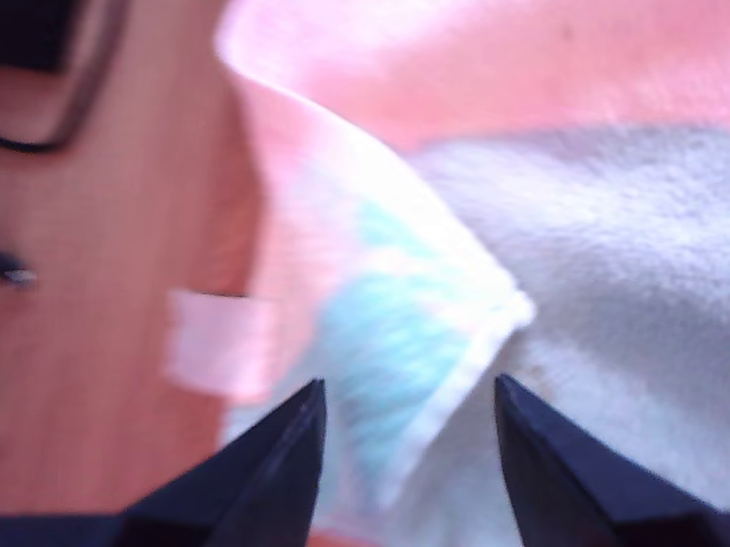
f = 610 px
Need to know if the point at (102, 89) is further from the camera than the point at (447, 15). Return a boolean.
True

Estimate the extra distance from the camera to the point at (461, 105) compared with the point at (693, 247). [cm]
3.6

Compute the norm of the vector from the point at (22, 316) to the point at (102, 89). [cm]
10.6

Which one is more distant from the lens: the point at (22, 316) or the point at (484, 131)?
point at (22, 316)

